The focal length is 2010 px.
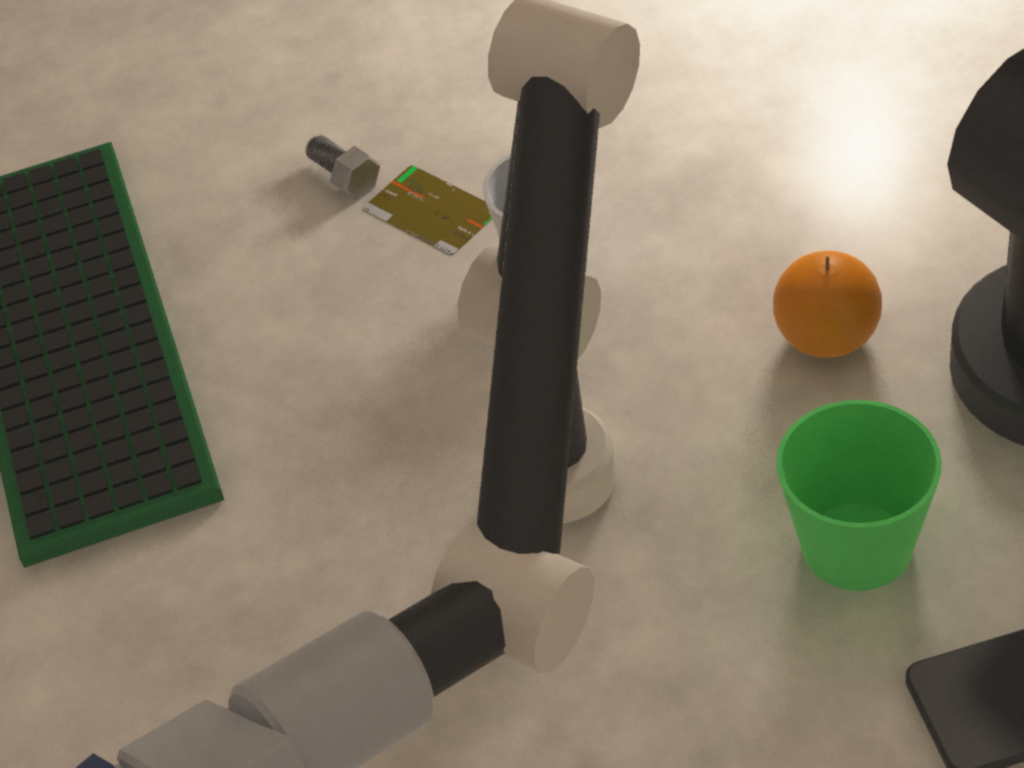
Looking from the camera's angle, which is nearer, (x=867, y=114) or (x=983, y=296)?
(x=983, y=296)

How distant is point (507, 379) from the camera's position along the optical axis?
99.8cm

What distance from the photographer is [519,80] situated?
3.443 feet

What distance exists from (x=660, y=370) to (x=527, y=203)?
298mm

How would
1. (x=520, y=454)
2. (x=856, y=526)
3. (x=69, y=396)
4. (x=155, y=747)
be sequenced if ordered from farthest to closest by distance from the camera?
(x=69, y=396) → (x=856, y=526) → (x=520, y=454) → (x=155, y=747)

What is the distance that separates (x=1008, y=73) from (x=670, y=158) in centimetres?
34.9

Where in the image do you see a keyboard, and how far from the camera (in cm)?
[88, 366], 133.3 cm

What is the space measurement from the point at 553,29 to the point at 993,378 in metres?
0.37

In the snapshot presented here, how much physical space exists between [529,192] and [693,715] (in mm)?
314

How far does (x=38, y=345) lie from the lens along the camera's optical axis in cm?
135.1

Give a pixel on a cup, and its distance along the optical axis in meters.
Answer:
(858,485), 1.192 meters

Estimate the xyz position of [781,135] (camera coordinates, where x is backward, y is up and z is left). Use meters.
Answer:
(-1.426, 0.176, -0.191)

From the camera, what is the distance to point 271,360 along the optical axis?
134.0 cm

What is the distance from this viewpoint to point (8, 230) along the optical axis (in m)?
1.43

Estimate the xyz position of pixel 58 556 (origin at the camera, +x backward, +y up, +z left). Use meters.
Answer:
(-1.252, -0.107, 0.283)

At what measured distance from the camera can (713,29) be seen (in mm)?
1511

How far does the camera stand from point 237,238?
4.666ft

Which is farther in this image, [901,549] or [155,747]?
[901,549]

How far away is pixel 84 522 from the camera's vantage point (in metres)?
1.25
